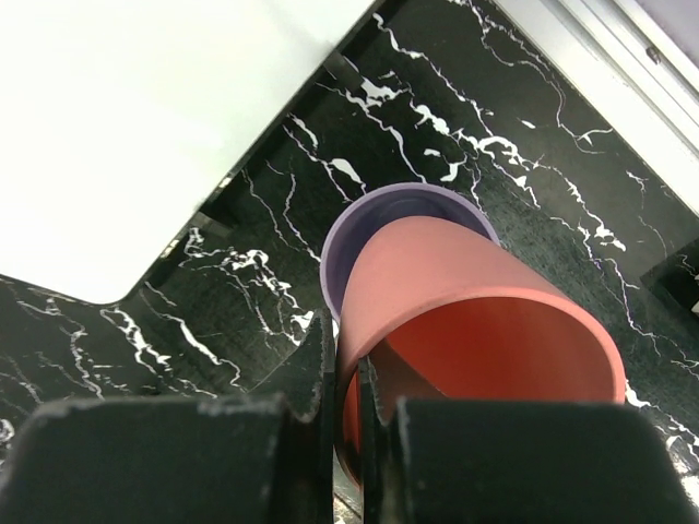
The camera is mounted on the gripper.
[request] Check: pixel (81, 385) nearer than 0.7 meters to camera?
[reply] Yes.
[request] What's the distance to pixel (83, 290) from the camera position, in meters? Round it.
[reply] 0.33 meters.
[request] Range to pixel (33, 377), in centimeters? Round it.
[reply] 40 centimeters.
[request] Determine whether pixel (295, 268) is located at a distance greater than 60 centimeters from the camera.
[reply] No.
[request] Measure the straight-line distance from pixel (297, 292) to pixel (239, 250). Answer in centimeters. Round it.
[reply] 6 centimeters.
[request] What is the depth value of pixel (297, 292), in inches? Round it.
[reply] 14 inches.
